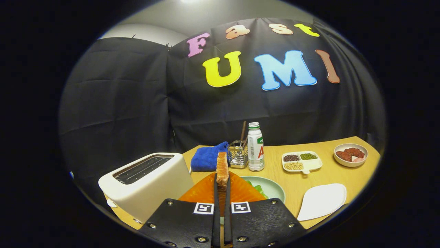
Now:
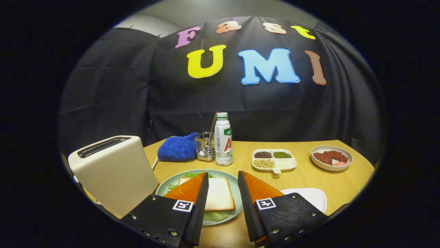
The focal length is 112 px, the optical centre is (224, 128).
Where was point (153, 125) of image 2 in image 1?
[176, 136]
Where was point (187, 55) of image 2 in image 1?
[203, 64]
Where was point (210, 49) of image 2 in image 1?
[225, 56]
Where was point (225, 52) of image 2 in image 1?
[240, 58]
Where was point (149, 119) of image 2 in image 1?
[172, 130]
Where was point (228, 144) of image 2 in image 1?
[261, 152]
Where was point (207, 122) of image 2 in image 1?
[233, 130]
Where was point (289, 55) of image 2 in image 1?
[302, 57]
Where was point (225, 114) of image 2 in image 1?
[257, 124]
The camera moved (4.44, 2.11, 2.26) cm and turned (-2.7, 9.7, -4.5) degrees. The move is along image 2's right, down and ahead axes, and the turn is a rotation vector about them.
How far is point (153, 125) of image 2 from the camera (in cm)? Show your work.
Same point in image 1: (176, 136)
Lens distortion: too large to triangulate
Estimated depth ≈ 90.8 cm
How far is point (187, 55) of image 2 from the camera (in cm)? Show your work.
Same point in image 1: (203, 64)
Lens distortion: too large to triangulate
Estimated depth ≈ 68.7 cm
